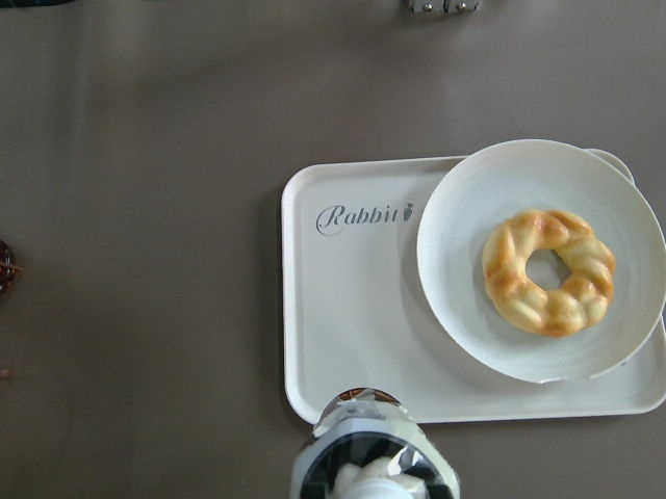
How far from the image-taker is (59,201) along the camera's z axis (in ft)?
1.478

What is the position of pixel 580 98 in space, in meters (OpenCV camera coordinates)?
(0.229, -0.140, 0.447)

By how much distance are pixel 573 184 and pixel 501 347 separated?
0.155 meters

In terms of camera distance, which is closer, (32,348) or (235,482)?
(235,482)

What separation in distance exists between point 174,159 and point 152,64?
10.7cm

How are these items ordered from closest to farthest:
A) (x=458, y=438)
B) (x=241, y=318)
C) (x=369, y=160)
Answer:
1. (x=458, y=438)
2. (x=241, y=318)
3. (x=369, y=160)

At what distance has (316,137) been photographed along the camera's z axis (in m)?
0.452

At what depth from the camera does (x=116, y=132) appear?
1.524 ft

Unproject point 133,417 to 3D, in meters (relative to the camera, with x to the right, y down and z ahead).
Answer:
(-0.167, 0.141, 0.400)

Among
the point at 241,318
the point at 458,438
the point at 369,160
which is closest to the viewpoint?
the point at 458,438

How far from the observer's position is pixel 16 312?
1.400ft

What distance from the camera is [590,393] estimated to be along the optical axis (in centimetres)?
38.4

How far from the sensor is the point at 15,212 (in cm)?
45.0

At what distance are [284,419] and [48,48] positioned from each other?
440mm

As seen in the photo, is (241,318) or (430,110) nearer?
(241,318)

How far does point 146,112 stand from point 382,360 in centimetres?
32.4

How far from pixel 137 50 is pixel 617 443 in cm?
56.0

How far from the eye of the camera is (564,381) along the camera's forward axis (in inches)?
15.25

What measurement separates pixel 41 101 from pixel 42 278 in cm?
18.1

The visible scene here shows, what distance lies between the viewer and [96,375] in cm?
41.0

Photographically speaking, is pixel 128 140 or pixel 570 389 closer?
pixel 570 389

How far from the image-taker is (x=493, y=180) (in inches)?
16.60

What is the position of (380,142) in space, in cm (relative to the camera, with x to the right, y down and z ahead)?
(4.3, -9.8, 44.7)
